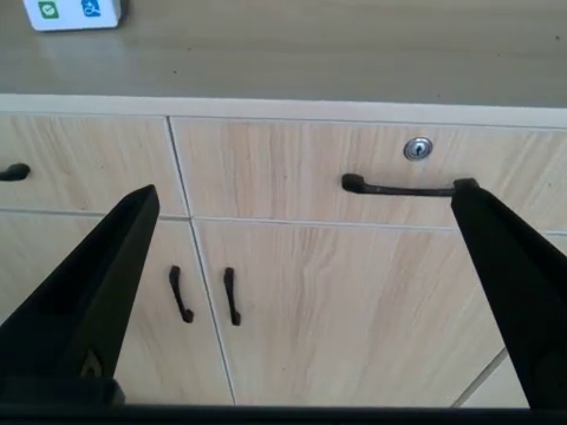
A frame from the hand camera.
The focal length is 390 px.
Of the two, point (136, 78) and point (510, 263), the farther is point (136, 78).
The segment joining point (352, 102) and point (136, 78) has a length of twenty-one centimetres.
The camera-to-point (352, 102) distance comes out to thirty-five centimetres.
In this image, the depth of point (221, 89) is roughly thirty-seven centimetres.
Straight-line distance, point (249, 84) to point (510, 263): thirty-two centimetres.
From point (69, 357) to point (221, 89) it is thirty-three centimetres.
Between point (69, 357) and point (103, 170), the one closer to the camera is point (69, 357).
